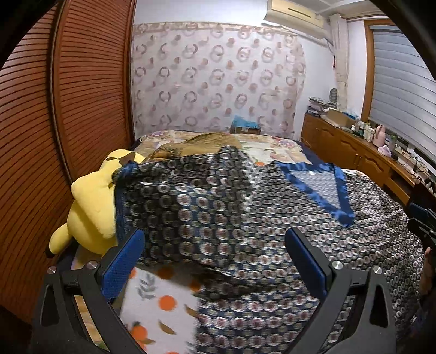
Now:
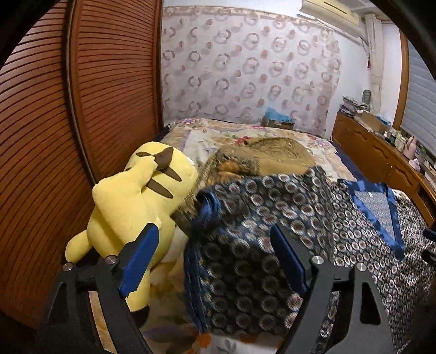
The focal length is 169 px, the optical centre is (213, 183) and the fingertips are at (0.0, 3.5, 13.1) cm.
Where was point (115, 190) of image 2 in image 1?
[88, 185]
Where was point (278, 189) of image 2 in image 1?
[190, 163]
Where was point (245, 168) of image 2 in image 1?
[171, 154]
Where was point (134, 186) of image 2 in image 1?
[102, 182]
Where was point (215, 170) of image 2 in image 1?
[151, 157]
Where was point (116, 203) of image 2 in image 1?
[88, 194]
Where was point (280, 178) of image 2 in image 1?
[193, 156]
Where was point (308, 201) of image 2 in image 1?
[211, 168]
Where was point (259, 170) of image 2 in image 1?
[181, 154]
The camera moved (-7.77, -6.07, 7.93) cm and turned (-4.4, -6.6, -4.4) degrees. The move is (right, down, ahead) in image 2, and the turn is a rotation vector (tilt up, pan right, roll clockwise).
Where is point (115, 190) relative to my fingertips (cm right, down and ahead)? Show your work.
Same point in image 1: (88, 185)
Lens distortion: too large to triangulate
Depth by eye ~ 29.3 cm
Right of the camera ~ -19.1 cm
Down from the camera ~ 1.3 cm
From the fingertips = (right, down, depth) - fingertips = (-19.1, 1.3, 29.3) - (0.0, 3.5, 13.1) = (-19.1, -2.2, 16.2) cm
Is that point where the fingertips would close? no
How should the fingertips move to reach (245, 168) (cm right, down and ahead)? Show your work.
Same point in image 1: (171, 154)
Lens distortion: small
Without the rotation = (171, 154) rotated by (4.4, 6.6, 4.4) degrees = (193, 139)
Parallax in x = 193 - 245 = -52 px
Pixels from centre = 193 - 213 = -20 px
Depth = (focal length * move right - pixels from centre * move ahead) / parallax = (169 * (-7.77) - (-20) * 7.93) / (-52) = (-1313.13 - (-158.6)) / (-52) = -1154.53 / (-52) = 22.2 cm
Right of the camera = (x - centre x) * depth / focal length = (245 - 213) * 22.2 / 169 = 4.2 cm
Down from the camera = (y - centre y) * depth / focal length = (168 - 183) * 22.2 / 169 = -2.0 cm
From the fingertips = (right, down, depth) - fingertips = (4.2, -2.0, 22.2) - (0.0, 3.5, 13.1) = (4.2, -5.5, 9.1) cm
Is that point where the fingertips would close? no
